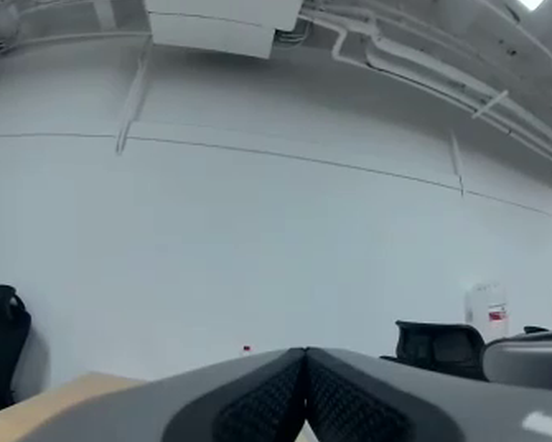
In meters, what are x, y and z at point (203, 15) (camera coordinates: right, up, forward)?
(-0.507, 1.341, 1.360)

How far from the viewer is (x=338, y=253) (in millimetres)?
1482

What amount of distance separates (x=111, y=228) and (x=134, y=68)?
4.205 feet

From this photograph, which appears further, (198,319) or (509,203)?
(509,203)

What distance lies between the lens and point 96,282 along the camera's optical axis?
1.207m

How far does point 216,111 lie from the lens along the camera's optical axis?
5.552ft

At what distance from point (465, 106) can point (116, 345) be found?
9.966 ft

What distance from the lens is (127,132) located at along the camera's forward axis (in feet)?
4.936

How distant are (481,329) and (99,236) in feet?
8.338

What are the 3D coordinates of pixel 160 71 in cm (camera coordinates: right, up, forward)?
(-93.1, 117.2, 174.5)

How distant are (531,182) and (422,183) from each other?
2096 mm

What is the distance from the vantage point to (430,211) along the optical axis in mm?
1714

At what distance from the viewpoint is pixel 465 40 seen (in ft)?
6.340

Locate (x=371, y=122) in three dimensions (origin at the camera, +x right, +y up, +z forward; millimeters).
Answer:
(784, 831, 1905)

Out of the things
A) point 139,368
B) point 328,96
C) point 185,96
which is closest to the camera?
point 139,368

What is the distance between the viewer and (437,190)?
179.7 cm

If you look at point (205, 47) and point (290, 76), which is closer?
point (205, 47)

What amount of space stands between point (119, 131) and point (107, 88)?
1.524ft

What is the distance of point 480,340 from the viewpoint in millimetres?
624

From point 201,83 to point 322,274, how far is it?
1.642 m

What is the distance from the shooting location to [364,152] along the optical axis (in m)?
1.786

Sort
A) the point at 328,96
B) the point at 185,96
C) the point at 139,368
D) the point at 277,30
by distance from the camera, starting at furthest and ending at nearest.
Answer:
the point at 328,96 → the point at 185,96 → the point at 277,30 → the point at 139,368

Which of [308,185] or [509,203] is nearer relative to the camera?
[308,185]
